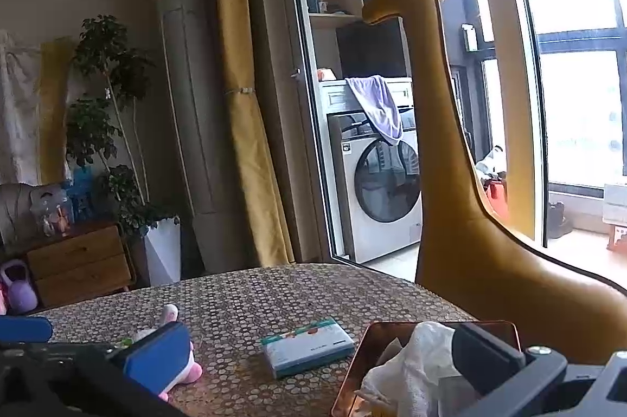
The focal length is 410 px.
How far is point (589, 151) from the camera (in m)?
2.09
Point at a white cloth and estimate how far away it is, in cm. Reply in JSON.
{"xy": [372, 91], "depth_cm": 208.3}
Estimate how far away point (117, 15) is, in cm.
176.8
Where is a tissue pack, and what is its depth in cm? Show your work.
Pixel: (320, 343)
Edges: (268, 359), (347, 334)
Apparent size = sqrt((347 - 268)^2 + (359 - 334)^2) = 83 px
Actual size ≈ 11.4 cm
Depth = focal length * actual size / apparent size = 410 * 11.4 / 83 = 56.3 cm
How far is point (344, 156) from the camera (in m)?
2.02
